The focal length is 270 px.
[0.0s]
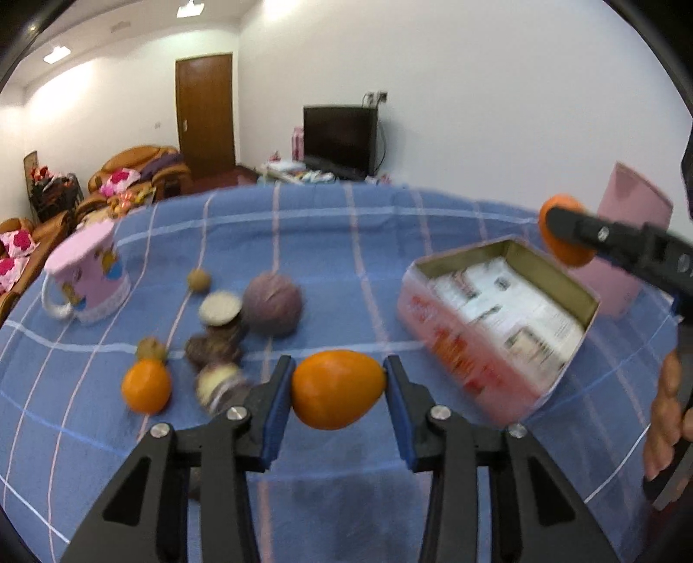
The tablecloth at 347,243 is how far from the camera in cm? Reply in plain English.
The scene depth at the tablecloth at 347,243 is 29.6 centimeters.
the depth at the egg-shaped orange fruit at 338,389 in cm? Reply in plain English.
The distance from the camera to the egg-shaped orange fruit at 338,389 is 9.3 centimeters.
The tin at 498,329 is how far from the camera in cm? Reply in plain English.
The tin at 498,329 lies at roughly 21.8 centimeters from the camera.
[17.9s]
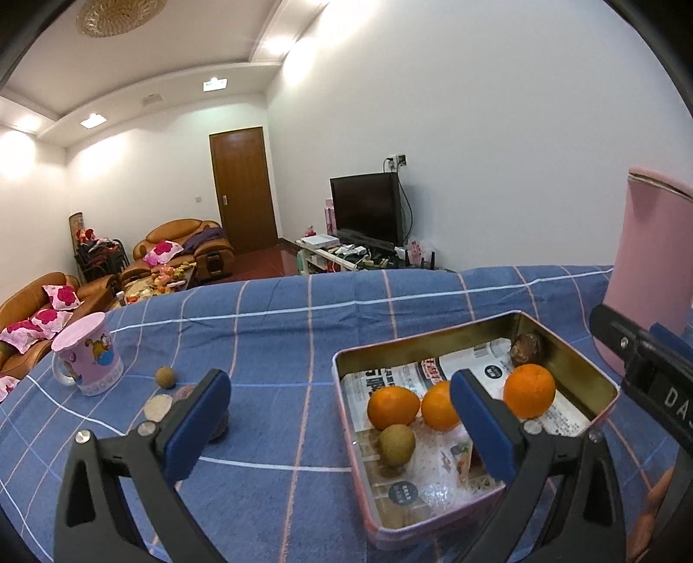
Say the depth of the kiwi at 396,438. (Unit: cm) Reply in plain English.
The distance from the camera to the kiwi at 396,438 is 15.2 centimeters.
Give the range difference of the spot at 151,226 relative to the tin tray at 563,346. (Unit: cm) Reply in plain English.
How much farther the spot at 151,226 is than the tin tray at 563,346 from the camera: 305.5 centimeters.
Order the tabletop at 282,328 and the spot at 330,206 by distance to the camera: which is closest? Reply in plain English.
Of the tabletop at 282,328 and the spot at 330,206, the shallower in depth is the tabletop at 282,328.
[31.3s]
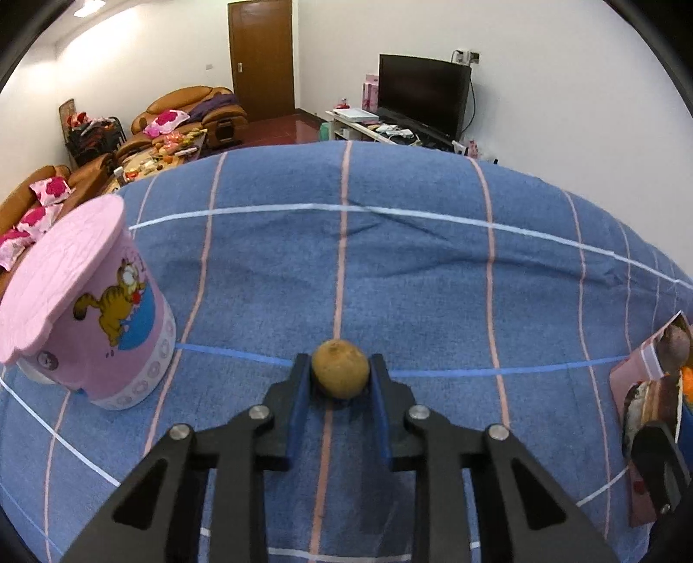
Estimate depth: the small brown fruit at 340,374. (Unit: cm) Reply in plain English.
The estimated depth of the small brown fruit at 340,374 from the camera is 10.4 centimeters.
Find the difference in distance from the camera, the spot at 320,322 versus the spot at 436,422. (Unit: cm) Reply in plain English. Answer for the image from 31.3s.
From the viewpoint, the spot at 320,322 is farther than the spot at 436,422 by approximately 6.8 centimeters.
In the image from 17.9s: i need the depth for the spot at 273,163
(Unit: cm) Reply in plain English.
The spot at 273,163 is at a depth of 381.8 centimeters.
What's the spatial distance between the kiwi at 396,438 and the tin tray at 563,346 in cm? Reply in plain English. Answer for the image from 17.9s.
In the real scene, the kiwi at 396,438 and the tin tray at 563,346 are separated by 16.7 centimeters, point to point.
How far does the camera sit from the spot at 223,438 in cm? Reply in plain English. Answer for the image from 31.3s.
The distance between the lens and the spot at 223,438 is 6.3 centimeters.
